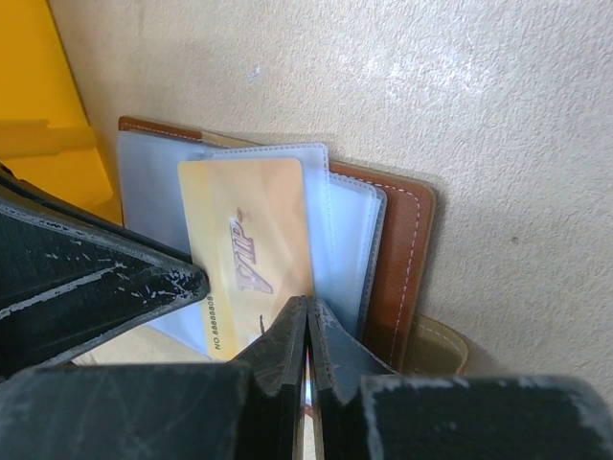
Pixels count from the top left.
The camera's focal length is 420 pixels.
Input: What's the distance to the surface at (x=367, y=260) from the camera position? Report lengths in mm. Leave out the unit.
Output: 130
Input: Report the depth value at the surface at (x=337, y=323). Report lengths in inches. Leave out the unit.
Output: 4.3
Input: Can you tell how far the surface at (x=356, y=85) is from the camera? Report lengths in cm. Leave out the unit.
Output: 12.5
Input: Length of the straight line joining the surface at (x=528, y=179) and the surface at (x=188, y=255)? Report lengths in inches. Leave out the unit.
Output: 5.1
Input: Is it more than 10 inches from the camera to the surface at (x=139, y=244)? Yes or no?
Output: No
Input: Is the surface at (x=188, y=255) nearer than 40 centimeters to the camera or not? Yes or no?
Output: Yes
